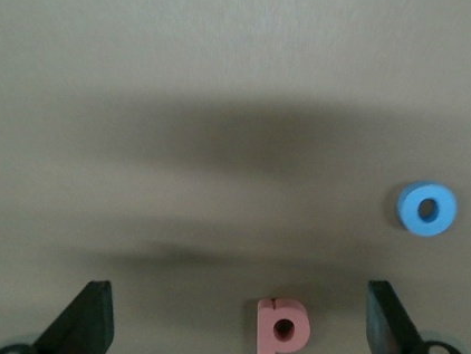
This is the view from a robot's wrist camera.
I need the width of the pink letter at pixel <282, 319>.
roughly 1.0 in
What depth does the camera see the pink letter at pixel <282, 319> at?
roughly 8.2 in
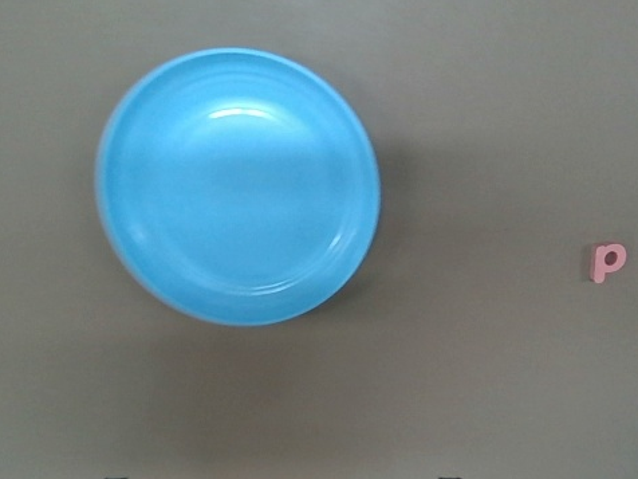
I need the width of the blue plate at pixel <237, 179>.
roughly 7.7 in
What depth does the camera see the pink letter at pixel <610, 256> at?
roughly 16.3 in
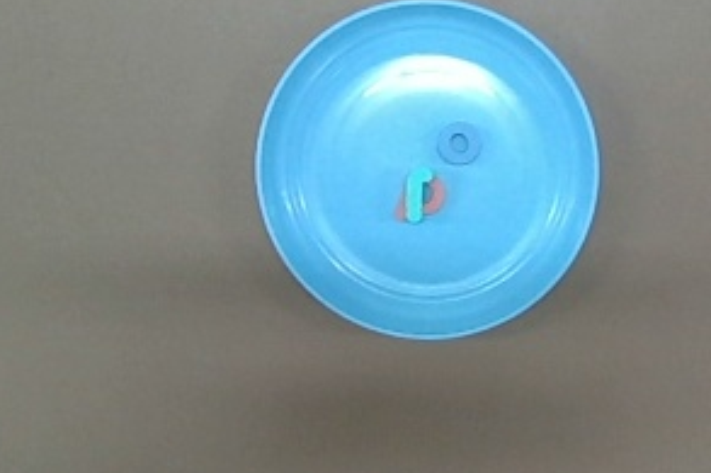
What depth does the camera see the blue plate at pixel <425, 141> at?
roughly 22.0 in
